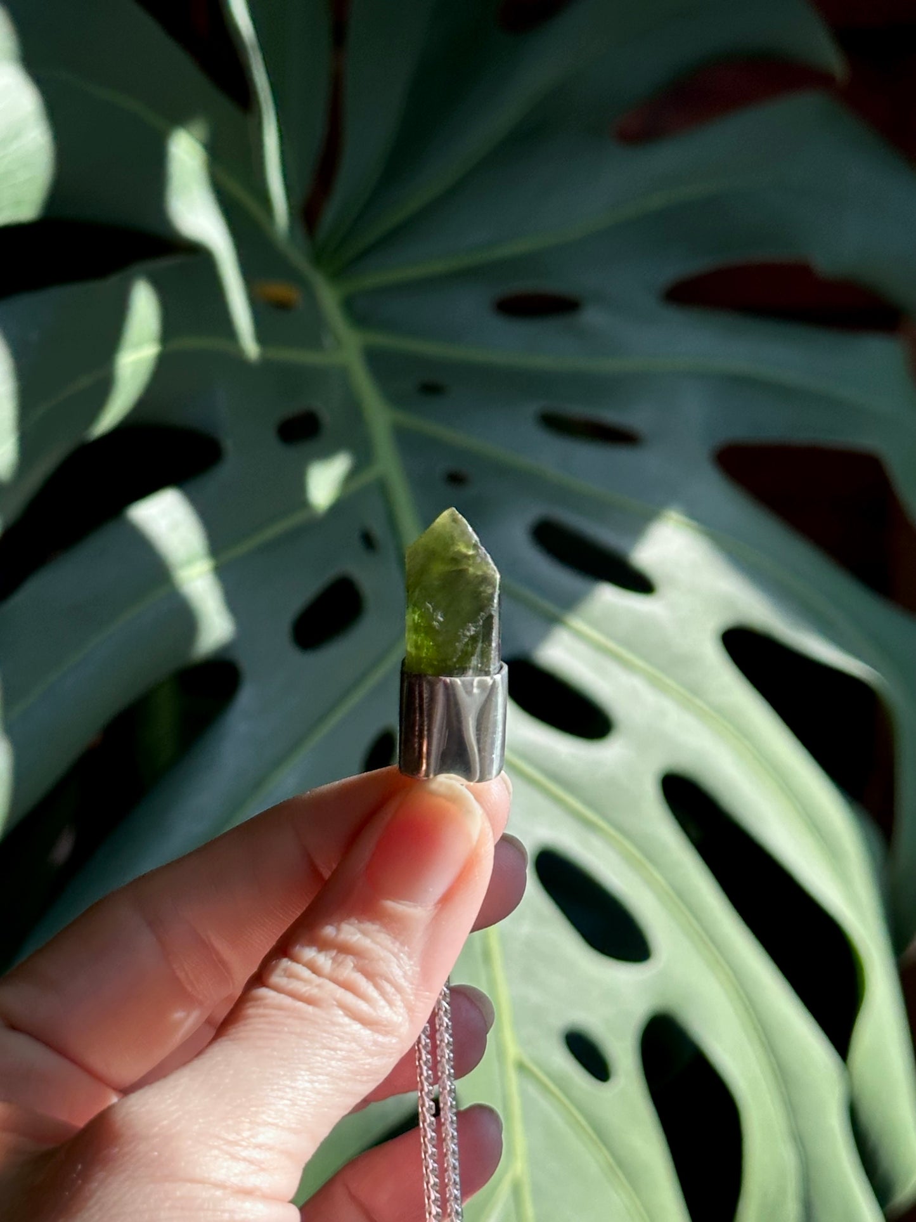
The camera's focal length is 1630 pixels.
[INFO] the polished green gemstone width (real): 1 centimetre
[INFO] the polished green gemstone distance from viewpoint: 21 centimetres
